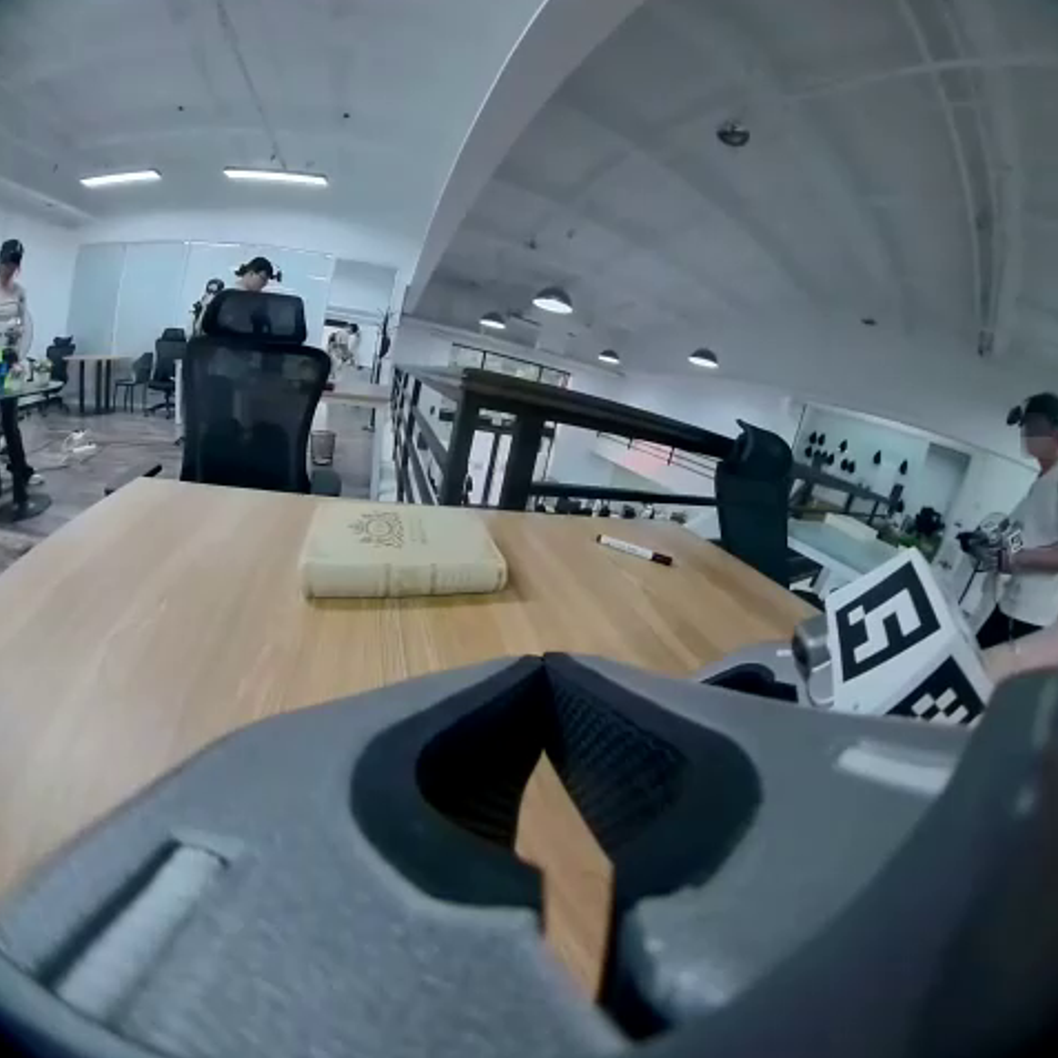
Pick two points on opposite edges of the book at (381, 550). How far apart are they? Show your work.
Actual span ≈ 22.4 cm
Edges: (302, 550), (500, 550)
Span in the image = 500 - 302 = 198 px
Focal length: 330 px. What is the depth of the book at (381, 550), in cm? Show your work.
Depth = focal length × actual span / span in the image = 330 × 22.4 / 198 = 37.3 cm
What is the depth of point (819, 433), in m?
5.74
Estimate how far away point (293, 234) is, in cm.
295.5
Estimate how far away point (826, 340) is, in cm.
429.8
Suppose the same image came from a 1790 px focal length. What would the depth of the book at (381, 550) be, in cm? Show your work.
Depth = focal length × actual span / span in the image = 1790 × 22.4 / 198 = 202.5 cm
